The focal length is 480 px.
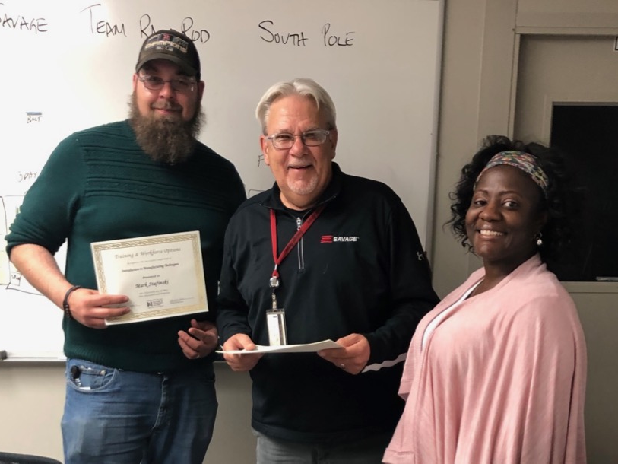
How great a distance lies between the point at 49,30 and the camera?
6.62 ft

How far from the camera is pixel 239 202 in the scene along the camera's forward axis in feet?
6.04

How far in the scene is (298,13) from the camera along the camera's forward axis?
2.00 meters

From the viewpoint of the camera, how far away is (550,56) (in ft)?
6.77

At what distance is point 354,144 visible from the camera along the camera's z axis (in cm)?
206

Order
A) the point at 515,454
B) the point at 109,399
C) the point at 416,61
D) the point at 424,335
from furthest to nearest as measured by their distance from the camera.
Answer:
the point at 416,61 > the point at 109,399 > the point at 424,335 > the point at 515,454

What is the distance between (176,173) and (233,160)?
16.8 inches

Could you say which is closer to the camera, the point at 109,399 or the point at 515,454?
the point at 515,454

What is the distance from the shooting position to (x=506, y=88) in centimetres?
200

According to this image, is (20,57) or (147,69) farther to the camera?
(20,57)

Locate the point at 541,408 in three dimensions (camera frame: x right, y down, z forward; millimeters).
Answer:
(523, 396, 1075)

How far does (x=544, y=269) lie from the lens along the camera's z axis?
47.8 inches

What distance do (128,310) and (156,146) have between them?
22.0 inches

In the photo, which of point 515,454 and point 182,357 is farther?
point 182,357

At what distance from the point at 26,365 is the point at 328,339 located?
1.59 metres

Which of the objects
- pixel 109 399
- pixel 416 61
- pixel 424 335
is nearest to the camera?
pixel 424 335

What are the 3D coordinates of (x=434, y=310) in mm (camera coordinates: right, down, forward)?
(366, 230, 1399)

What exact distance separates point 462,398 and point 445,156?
1.15m

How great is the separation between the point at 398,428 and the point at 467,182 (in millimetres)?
750

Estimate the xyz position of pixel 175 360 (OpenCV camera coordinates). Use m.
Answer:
(-0.46, 0.44, 1.67)

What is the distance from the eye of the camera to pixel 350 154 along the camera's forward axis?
207 centimetres

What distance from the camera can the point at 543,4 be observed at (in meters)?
1.98

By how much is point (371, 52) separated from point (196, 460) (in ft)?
5.68
